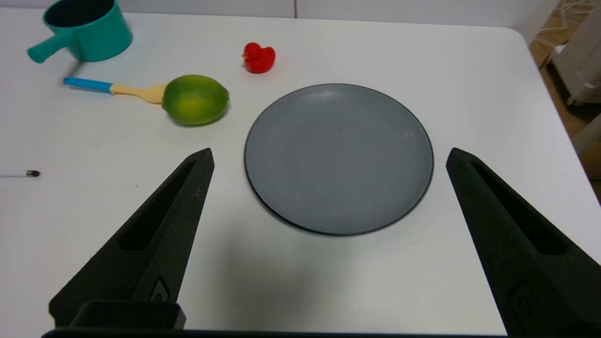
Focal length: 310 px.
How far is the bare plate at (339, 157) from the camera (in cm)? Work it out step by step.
Physical size ≈ 22.0 cm
Opposite edges: (244, 159), (433, 159)
Size in pixels = 433 - 244 = 189 px
Distance from the camera = focal length × physical size / size in pixels = 310 × 22.0 / 189 = 36.1 cm
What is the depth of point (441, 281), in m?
0.298
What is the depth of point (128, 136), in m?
0.416
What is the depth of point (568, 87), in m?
1.422
